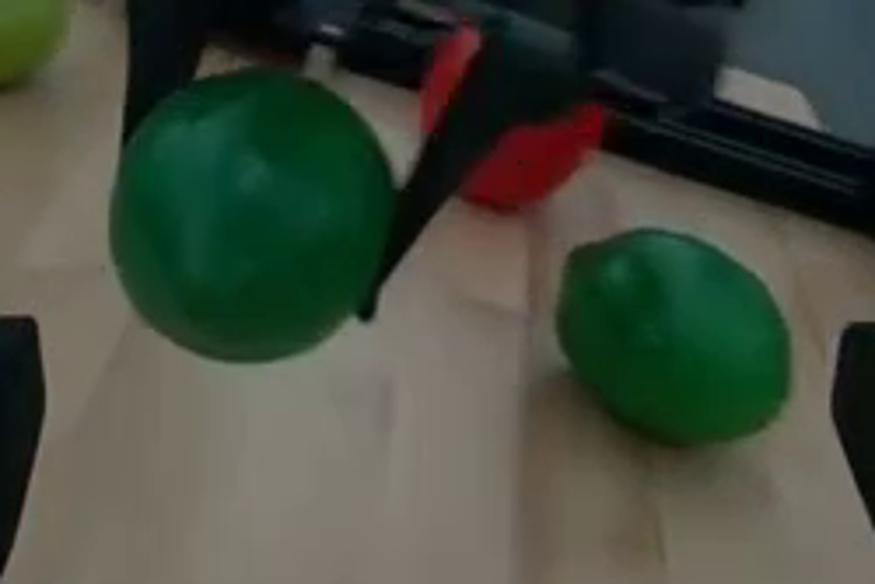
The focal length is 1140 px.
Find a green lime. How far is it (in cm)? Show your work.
Pixel: (666, 319)
Endpoints: (558, 337), (789, 337)
Size in the image = 789 - 558 = 231 px
Physical size ≈ 7.8 cm
Distance from the camera = focal length · physical size / size in the image = 1140 · 7.8 / 231 = 38.5 cm
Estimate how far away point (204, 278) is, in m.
0.246
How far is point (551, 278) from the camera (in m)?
0.476
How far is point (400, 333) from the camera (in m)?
0.415
